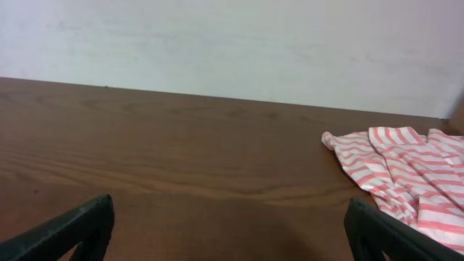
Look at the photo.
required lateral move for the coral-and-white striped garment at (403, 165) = right
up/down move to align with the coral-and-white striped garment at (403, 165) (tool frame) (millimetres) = down by 147
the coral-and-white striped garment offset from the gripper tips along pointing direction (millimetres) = 262
